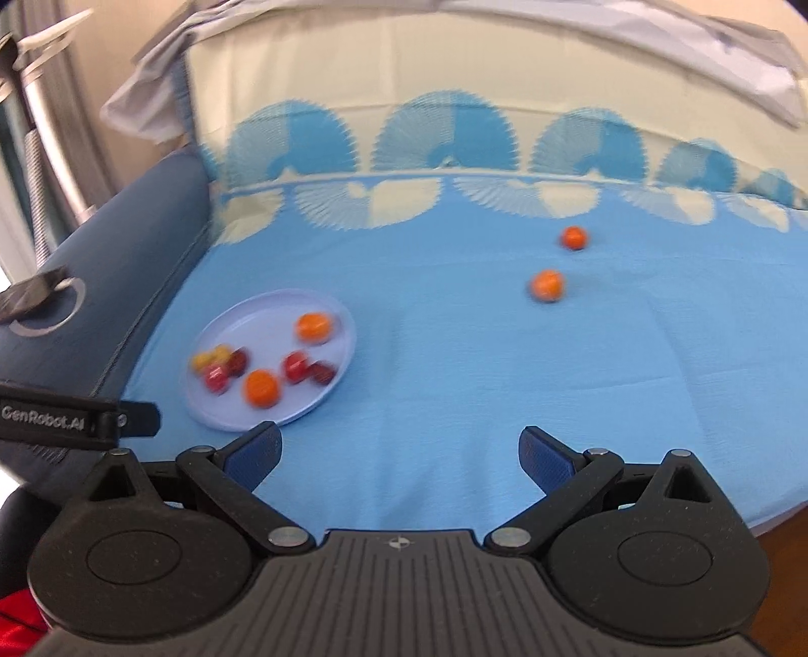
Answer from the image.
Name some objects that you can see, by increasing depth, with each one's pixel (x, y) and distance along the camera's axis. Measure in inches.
1. orange fruit: [261, 389]; 13.5 in
2. red fruit: [322, 373]; 14.2 in
3. red fruit: [215, 378]; 14.3 in
4. red fruit: [295, 366]; 14.4 in
5. yellow fruit: [200, 360]; 14.9 in
6. dark red fruit: [237, 364]; 15.0 in
7. yellow fruit: [221, 354]; 15.3 in
8. orange fruit: [316, 328]; 15.8 in
9. orange fruit: [548, 286]; 16.4 in
10. blue sofa: [131, 259]; 16.4 in
11. orange fruit: [575, 238]; 19.0 in

